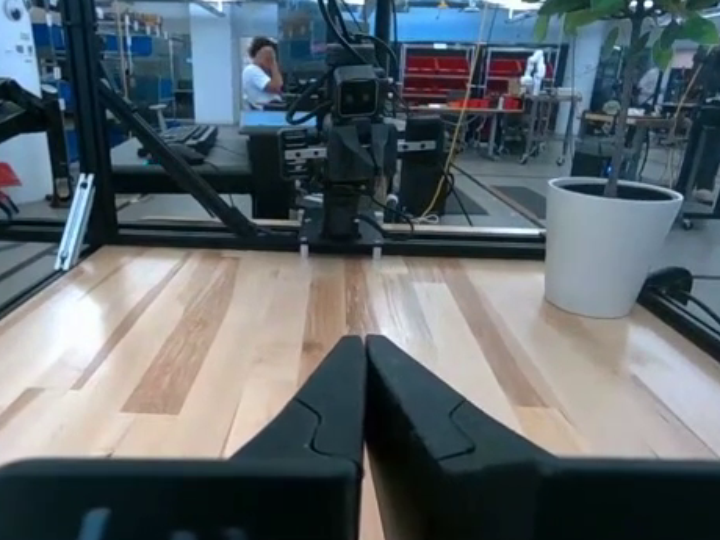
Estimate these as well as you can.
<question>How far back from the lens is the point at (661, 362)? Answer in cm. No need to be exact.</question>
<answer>The camera is 51 centimeters from the point at (661, 362).</answer>
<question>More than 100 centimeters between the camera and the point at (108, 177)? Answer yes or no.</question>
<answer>no</answer>
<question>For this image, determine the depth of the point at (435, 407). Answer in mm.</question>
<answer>Its depth is about 74 millimeters.</answer>
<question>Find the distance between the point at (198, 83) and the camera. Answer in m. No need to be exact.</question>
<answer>Roughly 4.28 meters.</answer>
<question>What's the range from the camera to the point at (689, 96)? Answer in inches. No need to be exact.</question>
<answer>Its depth is about 175 inches.</answer>
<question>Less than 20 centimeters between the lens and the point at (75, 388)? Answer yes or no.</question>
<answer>no</answer>
